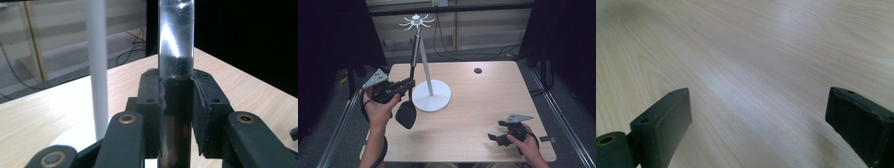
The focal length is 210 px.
Input: Give me the range from the camera to the metal handle at (175, 21). Answer in millimetres.
Output: Roughly 90 mm
Input: At what distance from the camera does the point at (114, 65) appear in millimetres?
Output: Roughly 1991 mm
Input: Tell me if the point at (29, 137) is farther away than the point at (257, 113). Return a boolean.
Output: False
